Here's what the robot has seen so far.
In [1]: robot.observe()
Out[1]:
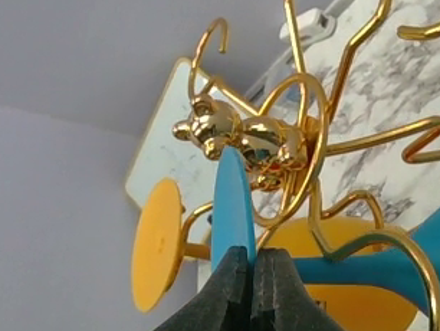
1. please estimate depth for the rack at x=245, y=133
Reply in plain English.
The rack at x=245, y=133 has a depth from the camera of 0.225m.
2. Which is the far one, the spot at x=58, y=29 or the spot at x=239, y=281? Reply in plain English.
Ranking the spot at x=58, y=29 and the spot at x=239, y=281 by depth, the farther comes out as the spot at x=58, y=29.
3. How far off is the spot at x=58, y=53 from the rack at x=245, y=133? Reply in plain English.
Measured point to point, the rack at x=245, y=133 and the spot at x=58, y=53 are 0.795m apart.
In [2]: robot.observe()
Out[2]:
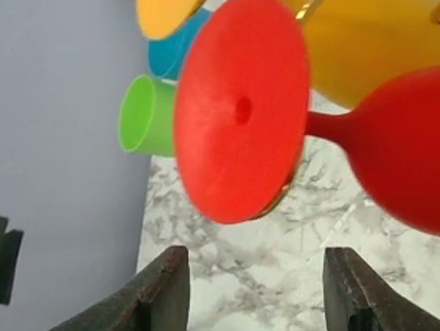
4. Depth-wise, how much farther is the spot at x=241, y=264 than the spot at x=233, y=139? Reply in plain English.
Relative to the spot at x=233, y=139, the spot at x=241, y=264 is further back by 0.505m.
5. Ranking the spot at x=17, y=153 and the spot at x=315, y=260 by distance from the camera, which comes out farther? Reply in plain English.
Of the two, the spot at x=17, y=153 and the spot at x=315, y=260, the farther is the spot at x=17, y=153.
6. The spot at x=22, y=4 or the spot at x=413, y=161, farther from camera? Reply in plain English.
Of the two, the spot at x=22, y=4 and the spot at x=413, y=161, the farther is the spot at x=22, y=4.
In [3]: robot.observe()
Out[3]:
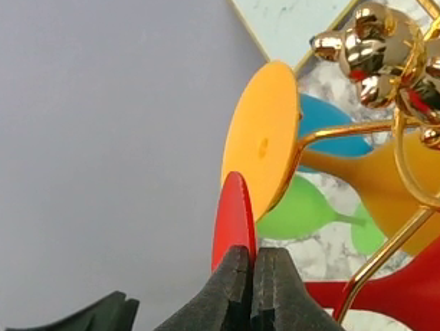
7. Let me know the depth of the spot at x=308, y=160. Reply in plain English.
Seen from the camera, the spot at x=308, y=160 lies at a depth of 0.254m.
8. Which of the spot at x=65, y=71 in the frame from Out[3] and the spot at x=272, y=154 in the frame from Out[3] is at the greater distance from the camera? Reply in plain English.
Checking the spot at x=65, y=71 in the frame from Out[3] against the spot at x=272, y=154 in the frame from Out[3], the farther from the camera turns out to be the spot at x=65, y=71 in the frame from Out[3].
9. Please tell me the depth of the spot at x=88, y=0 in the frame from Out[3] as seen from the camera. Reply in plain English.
The distance from the camera to the spot at x=88, y=0 in the frame from Out[3] comes out to 0.912m.
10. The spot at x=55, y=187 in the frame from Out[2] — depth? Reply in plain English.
The z-distance from the camera to the spot at x=55, y=187 in the frame from Out[2] is 0.909m.
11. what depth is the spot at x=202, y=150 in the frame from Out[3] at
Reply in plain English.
The spot at x=202, y=150 in the frame from Out[3] has a depth from the camera of 0.961m.
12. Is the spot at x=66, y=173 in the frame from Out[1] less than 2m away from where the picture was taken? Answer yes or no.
Yes.
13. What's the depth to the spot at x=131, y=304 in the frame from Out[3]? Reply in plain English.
Along the camera's viewing axis, the spot at x=131, y=304 in the frame from Out[3] is 0.629m out.
